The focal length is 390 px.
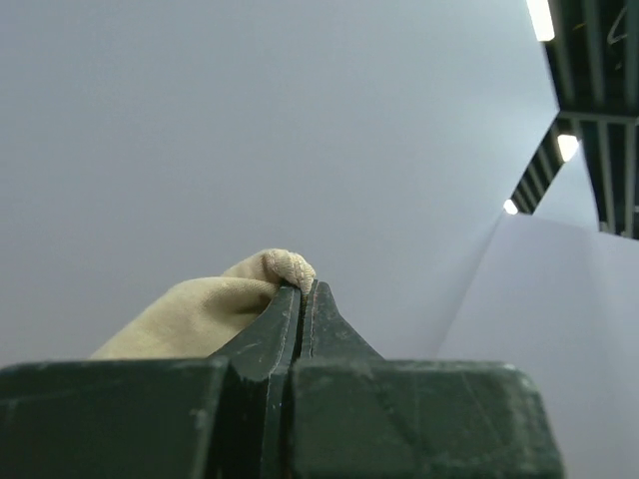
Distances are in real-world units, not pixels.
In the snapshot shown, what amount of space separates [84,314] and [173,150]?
17.1 centimetres

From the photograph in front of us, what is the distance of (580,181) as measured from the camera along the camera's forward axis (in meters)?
1.117

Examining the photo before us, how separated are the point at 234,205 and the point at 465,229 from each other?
559mm

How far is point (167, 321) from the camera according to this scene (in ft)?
0.452

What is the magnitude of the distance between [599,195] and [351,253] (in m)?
3.356

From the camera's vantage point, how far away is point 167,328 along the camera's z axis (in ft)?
0.449

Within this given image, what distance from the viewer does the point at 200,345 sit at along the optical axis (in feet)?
0.440

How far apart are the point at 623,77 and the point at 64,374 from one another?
2.497 meters

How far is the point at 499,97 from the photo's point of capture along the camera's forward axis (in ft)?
2.359

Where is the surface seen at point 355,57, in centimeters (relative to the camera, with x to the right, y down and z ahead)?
(4.0, -22.4, 46.4)

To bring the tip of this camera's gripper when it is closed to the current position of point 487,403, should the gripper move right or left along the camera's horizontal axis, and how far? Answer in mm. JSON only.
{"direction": "right", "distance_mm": 19}

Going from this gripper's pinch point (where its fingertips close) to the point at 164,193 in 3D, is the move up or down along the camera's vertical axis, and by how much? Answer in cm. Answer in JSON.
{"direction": "up", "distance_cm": 6.5}

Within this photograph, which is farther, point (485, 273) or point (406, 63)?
point (485, 273)

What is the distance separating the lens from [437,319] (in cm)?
88.5

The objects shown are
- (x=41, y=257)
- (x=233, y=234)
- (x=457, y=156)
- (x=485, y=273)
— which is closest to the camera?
(x=41, y=257)

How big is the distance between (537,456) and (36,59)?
0.360 metres

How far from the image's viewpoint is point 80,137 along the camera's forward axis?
307mm

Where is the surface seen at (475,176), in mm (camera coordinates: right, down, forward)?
(302, -136, 765)

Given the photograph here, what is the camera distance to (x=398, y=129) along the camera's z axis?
563 mm

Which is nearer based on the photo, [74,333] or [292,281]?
[292,281]

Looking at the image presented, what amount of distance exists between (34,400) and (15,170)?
0.333 metres

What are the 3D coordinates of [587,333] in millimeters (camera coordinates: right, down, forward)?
(538, 180, 783)

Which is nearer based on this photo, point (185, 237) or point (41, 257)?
point (41, 257)

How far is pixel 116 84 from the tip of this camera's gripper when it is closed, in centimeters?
27.0

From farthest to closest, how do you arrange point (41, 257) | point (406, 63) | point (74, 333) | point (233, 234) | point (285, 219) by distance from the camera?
point (406, 63) → point (285, 219) → point (233, 234) → point (74, 333) → point (41, 257)

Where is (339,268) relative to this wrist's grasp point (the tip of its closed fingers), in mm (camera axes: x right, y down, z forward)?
(32, 19, 437)

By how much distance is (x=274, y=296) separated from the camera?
0.123 m
